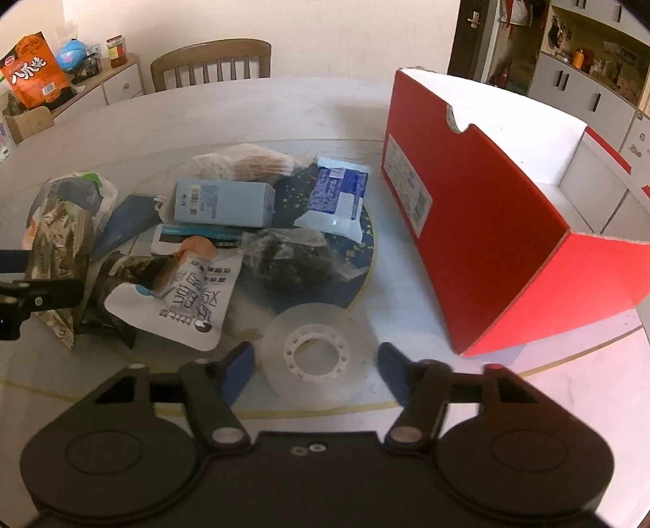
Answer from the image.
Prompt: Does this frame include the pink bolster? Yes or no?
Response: No.

